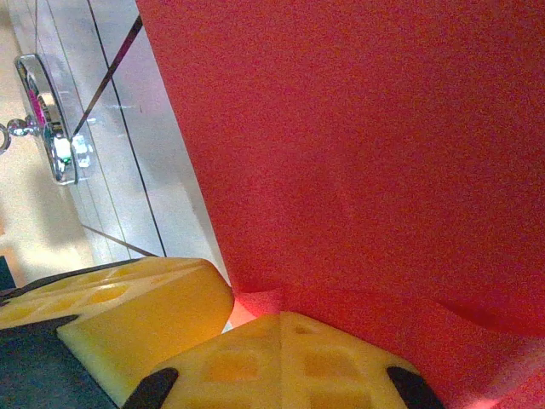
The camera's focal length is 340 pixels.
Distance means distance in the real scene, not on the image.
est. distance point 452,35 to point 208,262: 8.0 centimeters
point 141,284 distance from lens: 9.0 centimeters
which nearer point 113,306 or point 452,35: point 452,35
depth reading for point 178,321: 8.5 centimeters
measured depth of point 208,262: 10.0 centimeters
